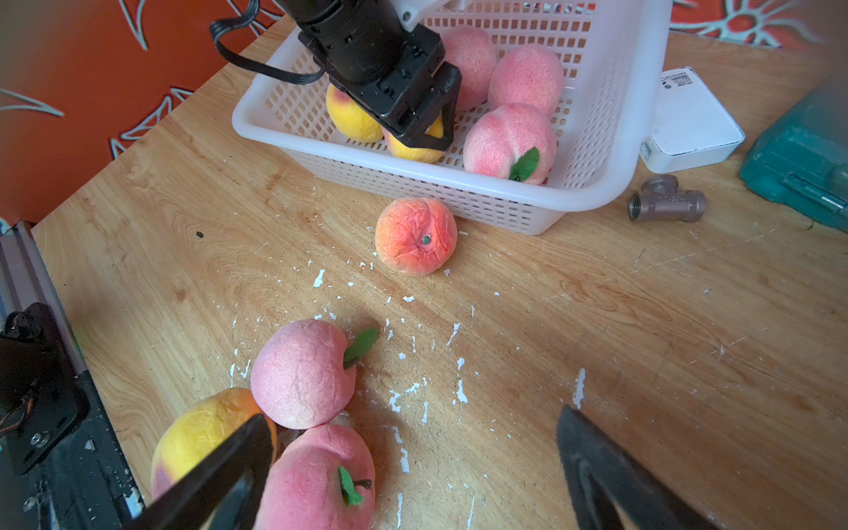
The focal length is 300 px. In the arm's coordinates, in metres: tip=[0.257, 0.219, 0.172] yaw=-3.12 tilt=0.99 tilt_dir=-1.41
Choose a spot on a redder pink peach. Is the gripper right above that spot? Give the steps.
Redder pink peach: pixel (416, 223)
Going straight down, the gripper lands at: (457, 433)
Offset right in the picture ≈ -0.019 m
Offset up in the picture ≈ 0.138 m
Picture right, in the arm's axes = (cos(yaw), sin(yaw)) = (cos(-3.12), sin(-3.12)) = (-1.000, -0.022)
Picture up, in the arm's axes = (-sin(yaw), cos(yaw)) = (0.022, -1.000)
Move = offset right × picture right + offset up × picture up = -0.019 × (-1.000, -0.022) + 0.138 × (0.022, -1.000) = (0.022, -0.138) m
Goal = tip + move = (0.257, 0.219) + (0.022, -0.138) = (0.279, 0.081) m
Distance to move = √(0.022² + (-0.138)²) = 0.140 m
Lined up (within 0.02 m)? 0.140 ≥ 0.02, so no
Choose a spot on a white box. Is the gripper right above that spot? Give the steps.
White box: pixel (696, 135)
Going straight down, the gripper lands at: (457, 433)
Offset right in the picture ≈ 0.235 m
Offset up in the picture ≈ 0.226 m
Picture right, in the arm's axes = (cos(yaw), sin(yaw)) = (cos(-3.12), sin(-3.12)) = (-1.000, -0.022)
Picture up, in the arm's axes = (-sin(yaw), cos(yaw)) = (0.022, -1.000)
Move = offset right × picture right + offset up × picture up = 0.235 × (-1.000, -0.022) + 0.226 × (0.022, -1.000) = (-0.230, -0.231) m
Goal = tip + move = (0.257, 0.219) + (-0.230, -0.231) = (0.027, -0.012) m
Distance to move = √((-0.230)² + (-0.231)²) = 0.326 m
Lined up (within 0.02 m)? 0.326 ≥ 0.02, so no
